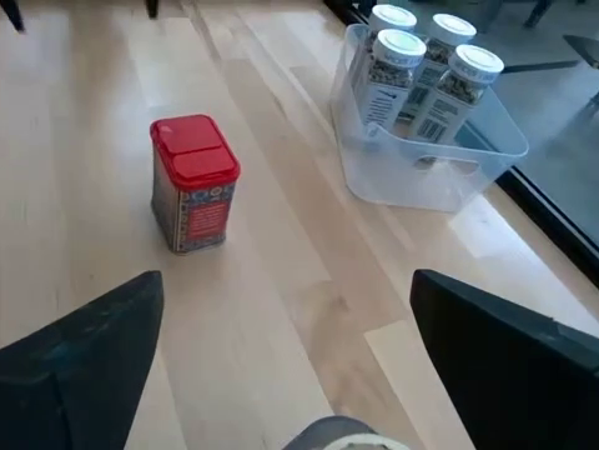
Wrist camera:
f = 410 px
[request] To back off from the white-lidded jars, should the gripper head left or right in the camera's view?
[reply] Left
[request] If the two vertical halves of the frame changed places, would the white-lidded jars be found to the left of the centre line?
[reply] Yes
